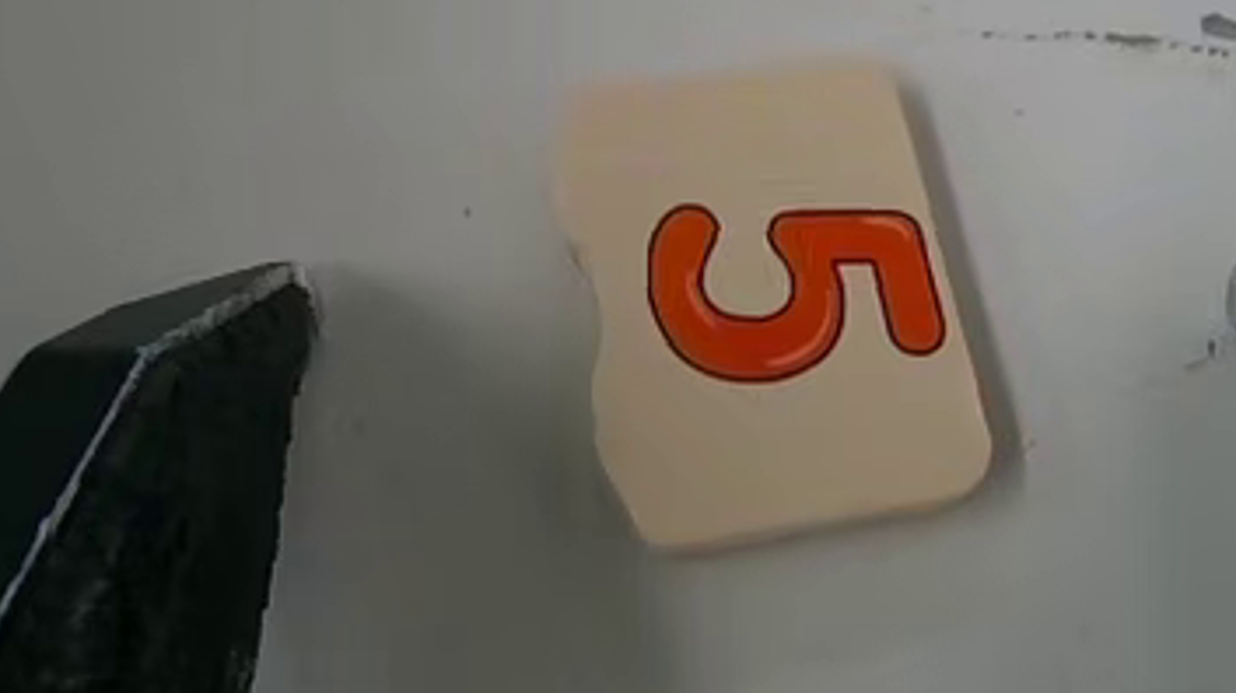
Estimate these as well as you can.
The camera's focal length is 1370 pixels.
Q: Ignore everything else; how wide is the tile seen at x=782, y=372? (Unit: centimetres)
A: 2.7
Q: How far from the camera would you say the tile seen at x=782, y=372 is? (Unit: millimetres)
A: 101
